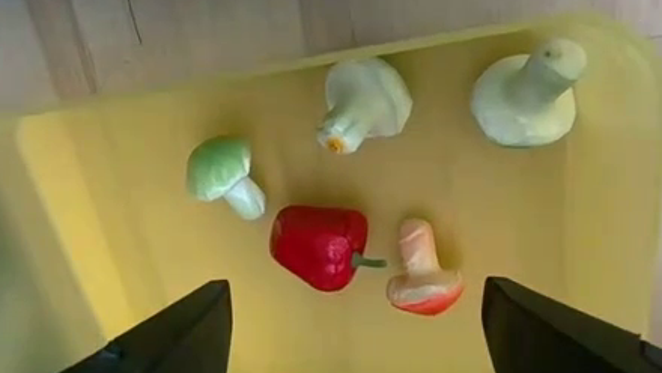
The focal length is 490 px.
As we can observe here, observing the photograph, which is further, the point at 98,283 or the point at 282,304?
the point at 98,283

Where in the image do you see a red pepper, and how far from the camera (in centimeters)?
(319, 245), 17.9 centimeters

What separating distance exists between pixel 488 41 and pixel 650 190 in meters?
0.071

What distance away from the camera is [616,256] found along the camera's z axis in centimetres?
17.2

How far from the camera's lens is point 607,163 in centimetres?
16.2

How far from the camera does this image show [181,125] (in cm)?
20.2

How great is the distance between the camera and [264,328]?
0.772 feet

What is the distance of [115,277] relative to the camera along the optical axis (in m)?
0.248

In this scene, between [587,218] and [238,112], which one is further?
[238,112]

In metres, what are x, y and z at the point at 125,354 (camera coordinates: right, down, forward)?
(-0.029, 0.024, 0.066)

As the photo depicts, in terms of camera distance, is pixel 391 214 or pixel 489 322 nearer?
pixel 489 322

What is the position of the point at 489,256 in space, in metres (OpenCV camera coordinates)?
(0.061, 0.027, 0.187)

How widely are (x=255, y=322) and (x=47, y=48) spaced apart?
0.507 ft

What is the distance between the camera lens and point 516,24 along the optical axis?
15.5 centimetres

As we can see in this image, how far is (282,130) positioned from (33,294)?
6.16 inches

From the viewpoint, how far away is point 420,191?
18.5 cm

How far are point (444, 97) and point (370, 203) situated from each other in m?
0.050

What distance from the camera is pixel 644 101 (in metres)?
0.152
